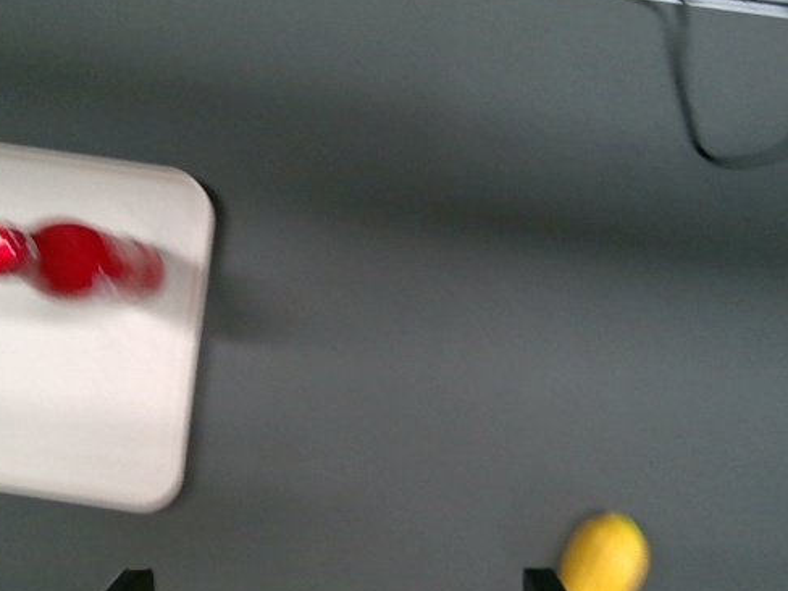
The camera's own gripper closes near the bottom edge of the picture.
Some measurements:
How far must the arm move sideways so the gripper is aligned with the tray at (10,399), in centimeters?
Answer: Left 27.7 centimetres.
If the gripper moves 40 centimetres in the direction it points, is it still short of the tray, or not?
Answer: No.
